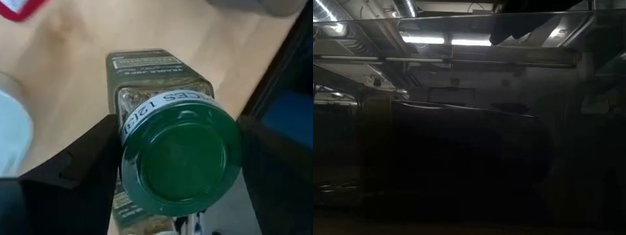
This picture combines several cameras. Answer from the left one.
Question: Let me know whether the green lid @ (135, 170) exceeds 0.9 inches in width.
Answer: yes

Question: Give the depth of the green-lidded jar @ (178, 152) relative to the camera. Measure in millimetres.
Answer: Depth: 91 millimetres.

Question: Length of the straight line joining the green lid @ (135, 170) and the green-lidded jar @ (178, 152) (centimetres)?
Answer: Close to 1.5 centimetres.

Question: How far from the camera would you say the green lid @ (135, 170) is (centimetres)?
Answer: Its depth is about 9.0 centimetres.

